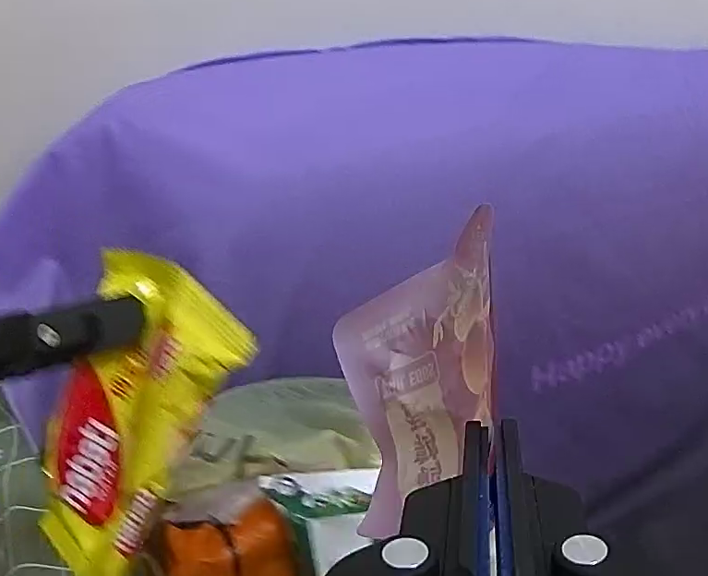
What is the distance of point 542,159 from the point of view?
1.386 ft

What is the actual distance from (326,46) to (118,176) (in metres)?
0.199

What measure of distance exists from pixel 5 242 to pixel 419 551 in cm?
41.6

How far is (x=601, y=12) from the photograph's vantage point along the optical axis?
51.6cm

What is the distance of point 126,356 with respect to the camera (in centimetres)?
18.8

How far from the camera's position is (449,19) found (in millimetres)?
473

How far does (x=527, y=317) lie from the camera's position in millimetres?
438

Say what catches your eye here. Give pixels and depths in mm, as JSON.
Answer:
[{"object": "orange packet", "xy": [225, 546], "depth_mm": 255}, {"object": "large purple bag", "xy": [576, 250], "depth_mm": 441}, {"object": "pink snack pouch", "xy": [438, 361], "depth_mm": 145}]

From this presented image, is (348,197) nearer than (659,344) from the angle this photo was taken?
Yes

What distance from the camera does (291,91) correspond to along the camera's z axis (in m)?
0.406

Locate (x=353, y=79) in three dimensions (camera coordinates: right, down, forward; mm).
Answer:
(-6, -158, 418)

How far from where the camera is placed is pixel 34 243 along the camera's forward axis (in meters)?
0.388

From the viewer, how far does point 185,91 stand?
397mm

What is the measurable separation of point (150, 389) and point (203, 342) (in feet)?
0.094

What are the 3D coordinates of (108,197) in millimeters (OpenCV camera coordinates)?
(-181, -64, 385)

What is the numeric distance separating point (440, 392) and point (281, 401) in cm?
20.8

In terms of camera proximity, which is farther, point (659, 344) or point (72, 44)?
point (659, 344)

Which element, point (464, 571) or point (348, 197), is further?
point (348, 197)
